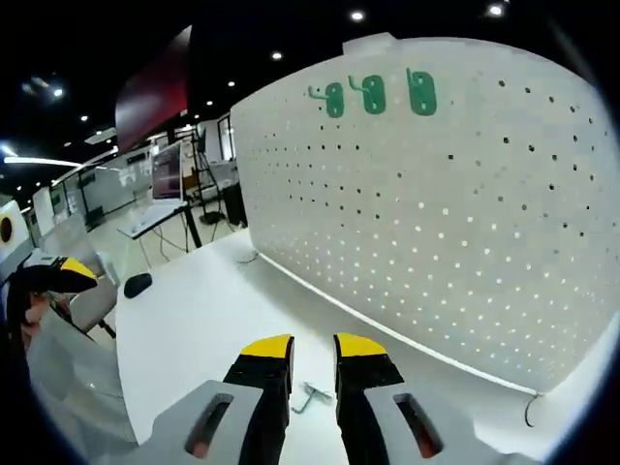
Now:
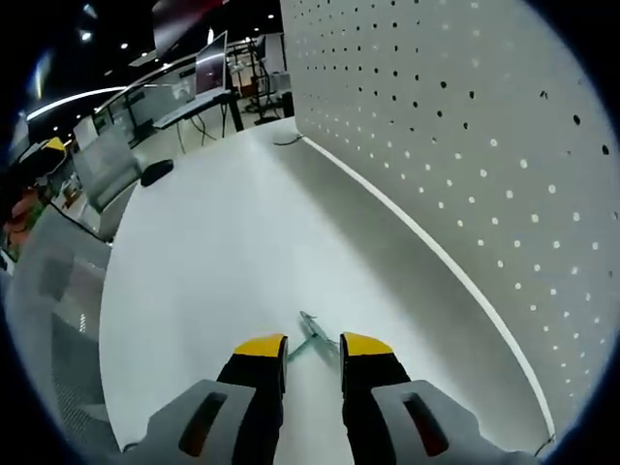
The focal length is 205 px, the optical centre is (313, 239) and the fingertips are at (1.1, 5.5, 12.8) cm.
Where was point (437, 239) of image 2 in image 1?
[383, 323]
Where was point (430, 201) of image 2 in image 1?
[377, 294]
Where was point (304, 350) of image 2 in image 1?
[309, 403]
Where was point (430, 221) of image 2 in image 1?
[377, 307]
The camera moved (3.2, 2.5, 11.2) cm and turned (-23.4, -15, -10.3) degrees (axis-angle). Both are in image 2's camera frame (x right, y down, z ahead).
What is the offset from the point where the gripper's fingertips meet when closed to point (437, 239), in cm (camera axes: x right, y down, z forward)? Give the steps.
In image 1: (383, 323)
Lens distortion: too large to triangulate
Depth by eye ≈ 17.7 cm
Right of the camera ≈ 12.3 cm
Down from the camera ≈ 0.0 cm
From the fingertips = (right, down, depth) − fingertips = (12.3, 0.0, 17.7) − (1.1, 5.5, 12.8) = (11.2, -5.5, 4.9) cm
Is that point where the fingertips would close? no
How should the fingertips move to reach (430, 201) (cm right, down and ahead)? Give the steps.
In image 1: (377, 294)
Lens distortion: too large to triangulate
Depth by eye ≈ 16.8 cm
Right of the camera ≈ 11.0 cm
Down from the camera ≈ -3.6 cm
From the fingertips = (right, down, depth) − fingertips = (11.0, -3.6, 16.8) − (1.1, 5.5, 12.8) = (9.9, -9.1, 4.0) cm
Is that point where the fingertips would close? no
